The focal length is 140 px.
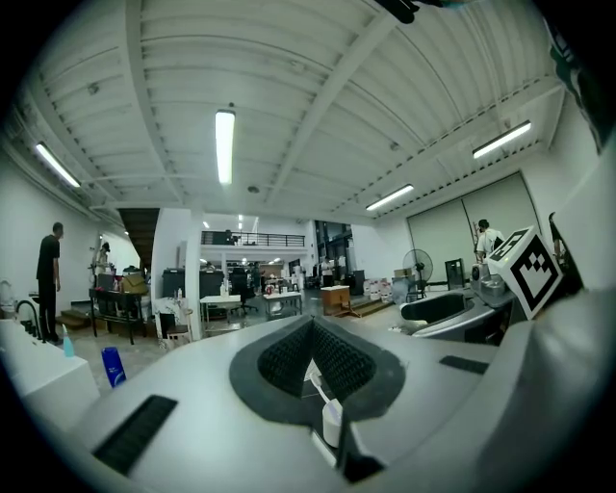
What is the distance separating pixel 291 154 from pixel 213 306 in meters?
3.050

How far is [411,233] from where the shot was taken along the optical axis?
13.430 ft

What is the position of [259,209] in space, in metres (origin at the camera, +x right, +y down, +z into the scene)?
(-1.183, -0.822, 3.260)

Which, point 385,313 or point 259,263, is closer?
point 385,313

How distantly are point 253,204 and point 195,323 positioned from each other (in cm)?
273.8

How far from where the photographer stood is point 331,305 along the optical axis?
130.08 inches

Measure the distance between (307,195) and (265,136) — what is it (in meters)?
1.756

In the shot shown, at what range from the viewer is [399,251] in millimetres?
4252

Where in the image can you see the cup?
[330,422]

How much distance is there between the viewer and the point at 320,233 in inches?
234.43

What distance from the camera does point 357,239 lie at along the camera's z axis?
216.90 inches

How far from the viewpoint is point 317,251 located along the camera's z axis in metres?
5.754

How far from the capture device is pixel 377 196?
3368mm

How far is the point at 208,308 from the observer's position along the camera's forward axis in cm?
242.0

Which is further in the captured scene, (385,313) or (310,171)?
(385,313)

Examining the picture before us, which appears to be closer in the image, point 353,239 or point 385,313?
point 385,313

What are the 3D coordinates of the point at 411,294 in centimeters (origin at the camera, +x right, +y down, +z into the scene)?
(263.2, 129.3, 322.7)

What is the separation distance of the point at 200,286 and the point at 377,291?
4.598 metres
